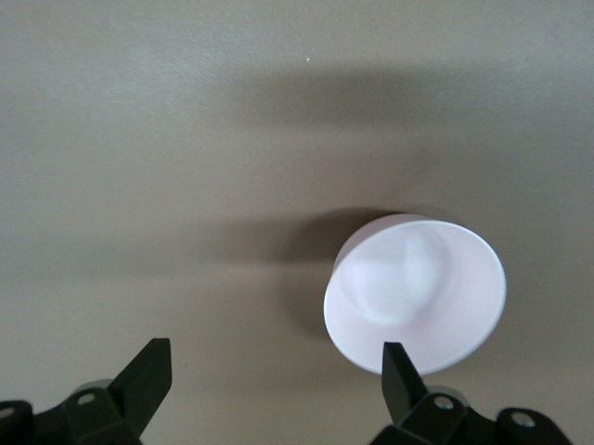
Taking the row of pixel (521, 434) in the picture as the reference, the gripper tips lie above it.
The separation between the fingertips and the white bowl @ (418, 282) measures 14.9cm.
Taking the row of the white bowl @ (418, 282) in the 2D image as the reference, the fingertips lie below it.
